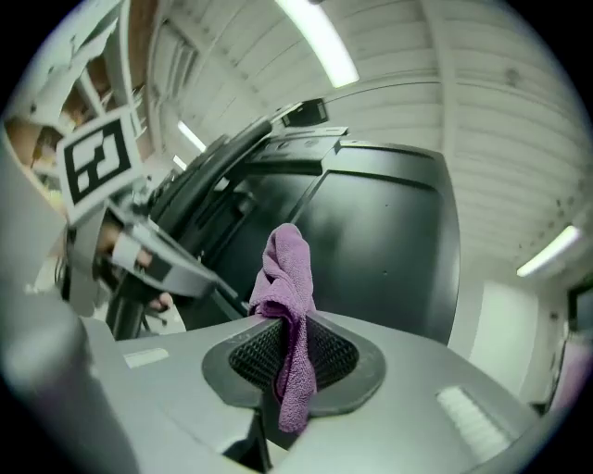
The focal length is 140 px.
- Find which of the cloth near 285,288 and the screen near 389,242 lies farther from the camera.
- The screen.
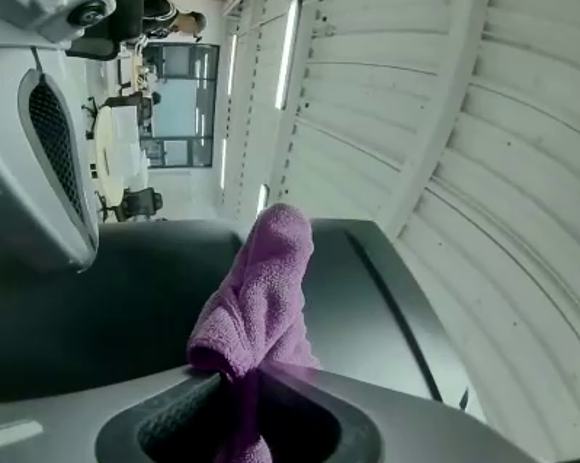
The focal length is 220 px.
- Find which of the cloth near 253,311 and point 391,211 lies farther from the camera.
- Point 391,211.
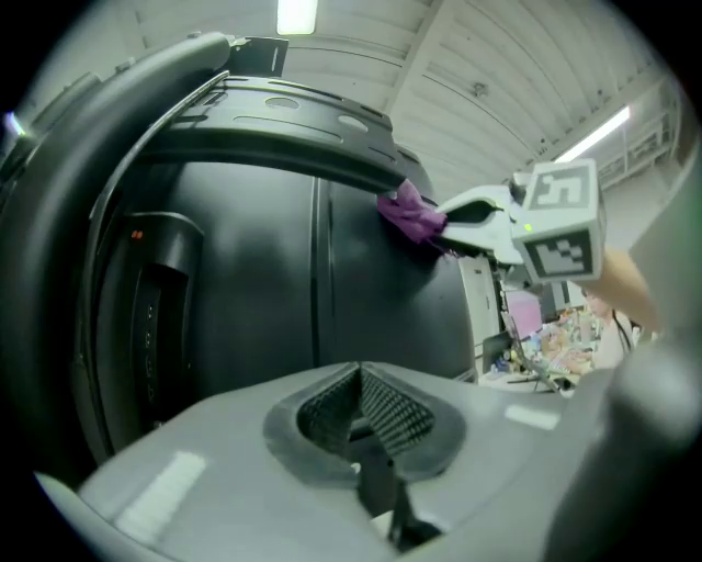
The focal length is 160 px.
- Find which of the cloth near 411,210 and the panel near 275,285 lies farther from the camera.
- The cloth.
